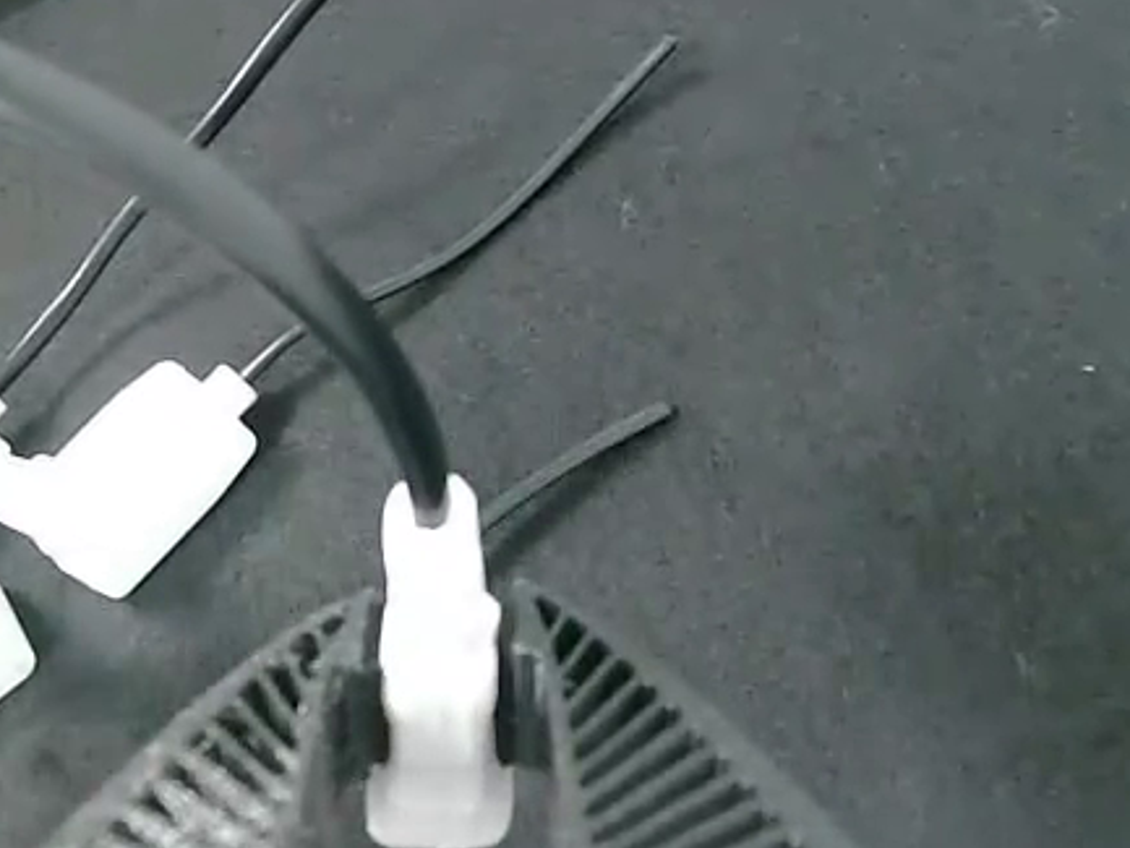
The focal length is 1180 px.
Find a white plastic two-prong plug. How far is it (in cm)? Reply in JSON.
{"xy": [431, 700], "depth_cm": 11.7}
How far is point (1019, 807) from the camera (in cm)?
19.1
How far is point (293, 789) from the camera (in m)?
0.10
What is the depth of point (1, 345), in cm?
32.0
